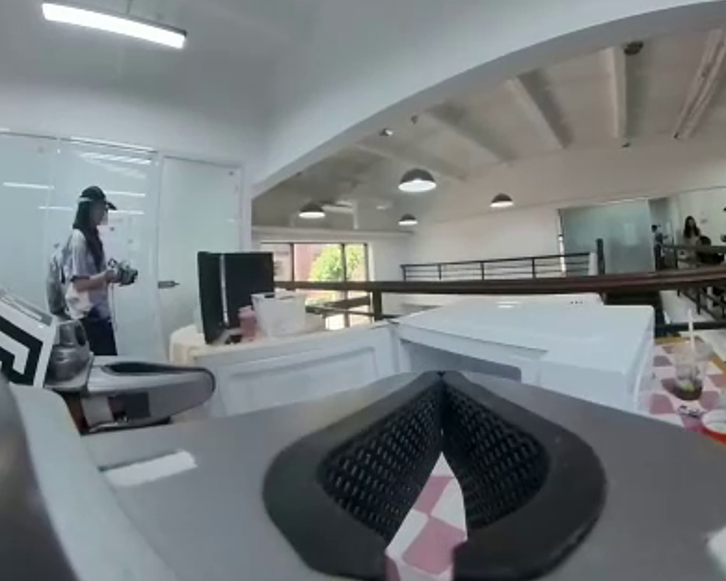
How far off is pixel x=551, y=181 from whoever took this picture?

Around 5.12 m.

Need depth of pixel x=574, y=287 from the camera.

Around 1.04 m.

Would you say pixel x=216, y=101 lies more than 6 m from where the camera is? Return a boolean.

False

Which of pixel x=272, y=136 and pixel x=499, y=38 is at the front, depth-wise?

Pixel x=499, y=38.

Check: pixel x=695, y=164 nearer than 1.4 m to camera? Return a boolean.

False

Pixel x=490, y=228 is how far from the camera?

Around 6.14 m.

Please give distance of pixel x=499, y=38 from pixel x=490, y=228.

Around 5.68 m.

